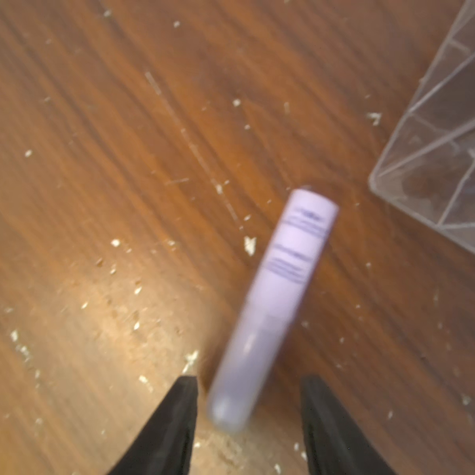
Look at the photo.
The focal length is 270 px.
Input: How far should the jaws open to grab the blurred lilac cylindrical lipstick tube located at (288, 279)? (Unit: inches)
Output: Roughly 0.8 in.
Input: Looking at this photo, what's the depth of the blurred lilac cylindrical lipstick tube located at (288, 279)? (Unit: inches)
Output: Roughly 4.1 in.
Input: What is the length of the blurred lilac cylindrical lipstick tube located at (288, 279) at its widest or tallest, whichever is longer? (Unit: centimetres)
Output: Roughly 9.5 cm.
